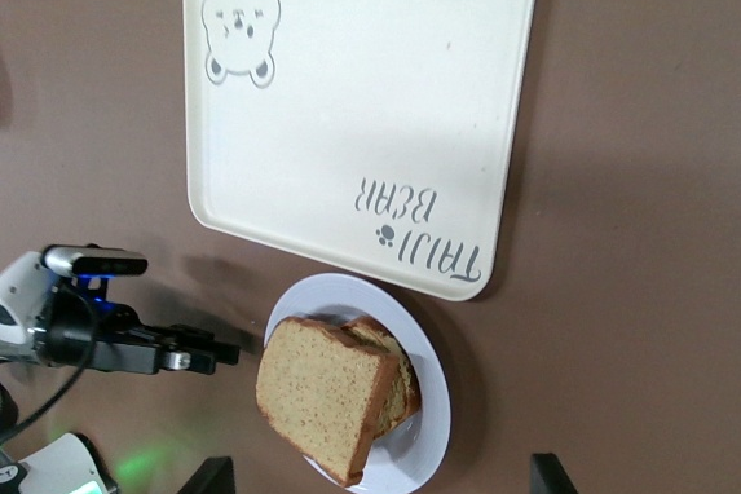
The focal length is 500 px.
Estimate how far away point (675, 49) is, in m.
0.305
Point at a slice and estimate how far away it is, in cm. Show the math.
Position in the image: (323, 384)
Edges: (300, 450), (341, 332)
Span in pixels = sqrt((341 - 300)^2 + (450 - 332)^2) = 125 px
Real span ≈ 11.1 cm
Distance = focal length * real span / span in pixels = 500 * 11.1 / 125 = 44.4 cm
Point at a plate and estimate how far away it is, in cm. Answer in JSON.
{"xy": [406, 455], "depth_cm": 45.1}
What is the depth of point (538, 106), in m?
0.356
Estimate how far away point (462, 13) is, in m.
0.369
